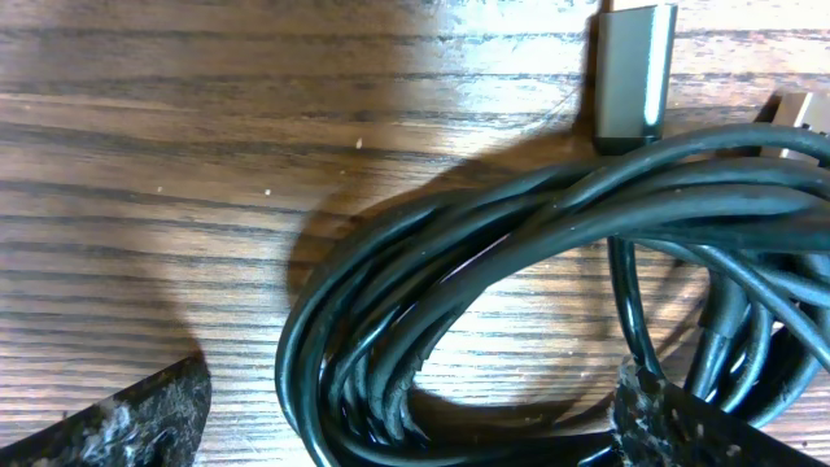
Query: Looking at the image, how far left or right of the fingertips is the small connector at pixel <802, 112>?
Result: right by 74 mm
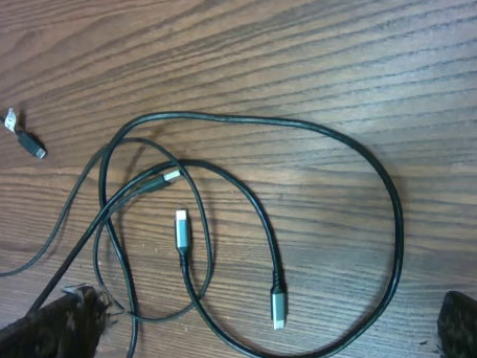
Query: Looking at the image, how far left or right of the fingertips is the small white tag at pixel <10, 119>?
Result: left by 235 mm
